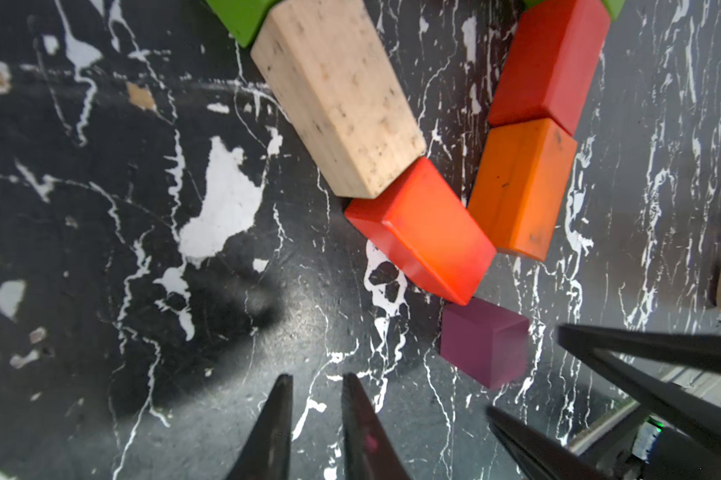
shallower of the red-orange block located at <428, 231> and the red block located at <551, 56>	red-orange block
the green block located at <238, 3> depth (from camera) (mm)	82
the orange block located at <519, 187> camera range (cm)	13
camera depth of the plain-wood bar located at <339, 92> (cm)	9
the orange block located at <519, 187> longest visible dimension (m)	0.06
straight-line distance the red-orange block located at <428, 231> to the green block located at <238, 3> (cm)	9
